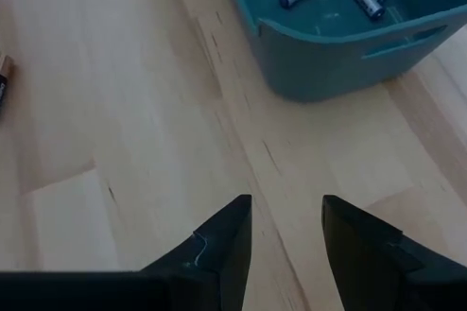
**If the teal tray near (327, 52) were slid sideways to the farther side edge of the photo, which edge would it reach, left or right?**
left

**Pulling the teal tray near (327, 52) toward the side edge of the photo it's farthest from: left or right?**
left

